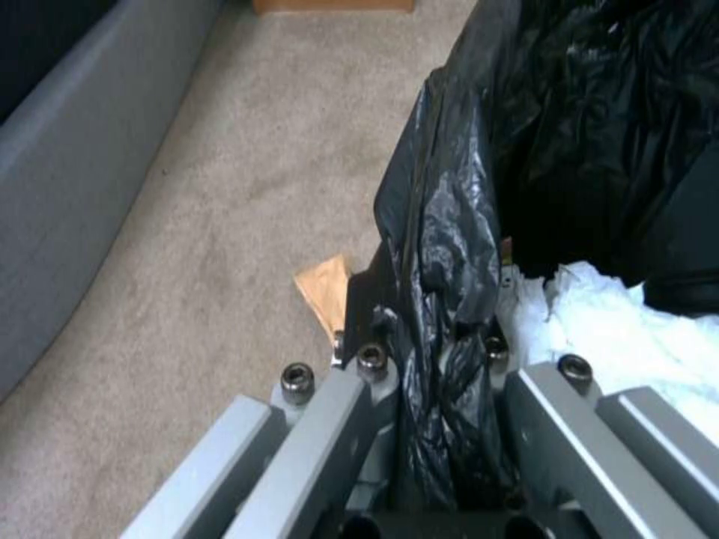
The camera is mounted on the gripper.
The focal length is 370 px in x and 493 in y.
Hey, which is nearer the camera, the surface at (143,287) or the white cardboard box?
not in this picture

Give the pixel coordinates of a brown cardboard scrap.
(324,289)

